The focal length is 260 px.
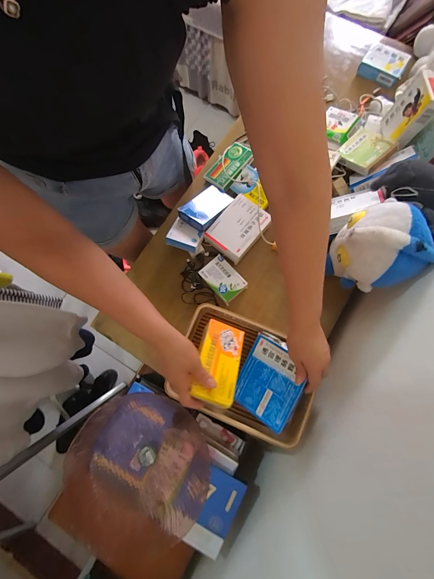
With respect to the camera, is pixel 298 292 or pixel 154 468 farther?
pixel 154 468

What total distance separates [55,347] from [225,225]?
0.488 m

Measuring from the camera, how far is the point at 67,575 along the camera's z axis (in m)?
0.873

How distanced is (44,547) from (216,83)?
2020 mm

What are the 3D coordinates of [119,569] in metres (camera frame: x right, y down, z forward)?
(-0.234, 0.669, 0.619)

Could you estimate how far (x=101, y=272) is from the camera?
36.2 centimetres

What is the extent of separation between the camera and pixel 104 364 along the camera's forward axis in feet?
3.538

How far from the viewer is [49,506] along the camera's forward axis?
1.012 m

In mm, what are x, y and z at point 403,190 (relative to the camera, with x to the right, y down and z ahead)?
(348, -185, 483)

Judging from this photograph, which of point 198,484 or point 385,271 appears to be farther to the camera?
point 198,484

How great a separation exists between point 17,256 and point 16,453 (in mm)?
675

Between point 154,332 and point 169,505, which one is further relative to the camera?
point 169,505

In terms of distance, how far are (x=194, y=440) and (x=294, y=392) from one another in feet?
0.731

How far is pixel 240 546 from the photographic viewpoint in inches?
21.75

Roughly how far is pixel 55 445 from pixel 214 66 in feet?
5.761

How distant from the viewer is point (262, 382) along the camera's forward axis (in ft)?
1.631

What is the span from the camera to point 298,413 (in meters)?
0.517

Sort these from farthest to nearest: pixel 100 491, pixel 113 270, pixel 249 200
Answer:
1. pixel 249 200
2. pixel 100 491
3. pixel 113 270

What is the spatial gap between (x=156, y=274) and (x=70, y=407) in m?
0.775

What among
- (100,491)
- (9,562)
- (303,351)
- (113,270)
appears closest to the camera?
(113,270)

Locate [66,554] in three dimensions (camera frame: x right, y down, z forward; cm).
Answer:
(-53.5, 94.0, 92.1)

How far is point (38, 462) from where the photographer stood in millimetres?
1057

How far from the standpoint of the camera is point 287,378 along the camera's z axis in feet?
1.550
